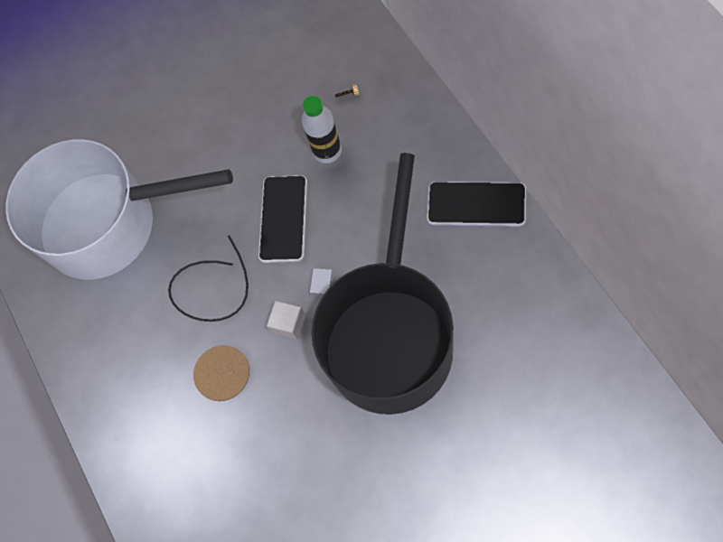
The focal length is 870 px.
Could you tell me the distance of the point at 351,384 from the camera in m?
1.312

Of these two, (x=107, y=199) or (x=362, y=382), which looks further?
(x=107, y=199)

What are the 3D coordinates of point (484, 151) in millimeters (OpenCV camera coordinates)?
(202, -196, 1427)

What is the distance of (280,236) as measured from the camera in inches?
55.44

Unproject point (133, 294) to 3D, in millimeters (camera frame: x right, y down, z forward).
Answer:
(-370, 37, 1412)

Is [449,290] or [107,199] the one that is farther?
[107,199]

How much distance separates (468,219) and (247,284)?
0.366 metres

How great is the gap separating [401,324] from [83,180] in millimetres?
610

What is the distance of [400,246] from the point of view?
4.136 ft

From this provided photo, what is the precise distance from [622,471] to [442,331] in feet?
1.067

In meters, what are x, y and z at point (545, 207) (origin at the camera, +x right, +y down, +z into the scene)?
(0.454, -0.157, 2.150)

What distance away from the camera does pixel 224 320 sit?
4.519ft

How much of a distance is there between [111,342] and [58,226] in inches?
9.28

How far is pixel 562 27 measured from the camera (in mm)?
1529

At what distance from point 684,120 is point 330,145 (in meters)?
0.549

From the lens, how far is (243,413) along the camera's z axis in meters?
1.320

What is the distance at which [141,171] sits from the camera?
1.492 m

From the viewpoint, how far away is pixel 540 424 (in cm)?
126.2

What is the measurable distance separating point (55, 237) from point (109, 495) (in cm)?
44.6

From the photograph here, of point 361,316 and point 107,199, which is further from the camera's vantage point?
point 107,199

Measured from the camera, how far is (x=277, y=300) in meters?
1.378
